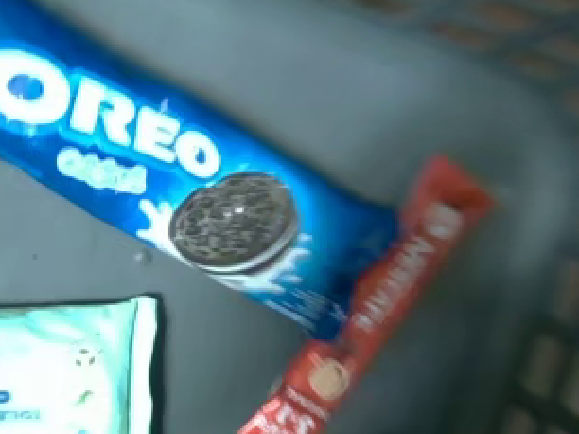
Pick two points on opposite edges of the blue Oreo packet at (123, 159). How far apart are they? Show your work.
Physical size: about 5.3 cm
Edges: (94, 214), (164, 84)
Size in pixels = sqrt((164 - 94)^2 + (214 - 84)^2) = 148 px
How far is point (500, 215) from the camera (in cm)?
27.5
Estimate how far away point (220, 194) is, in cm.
22.9
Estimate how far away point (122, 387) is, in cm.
24.1
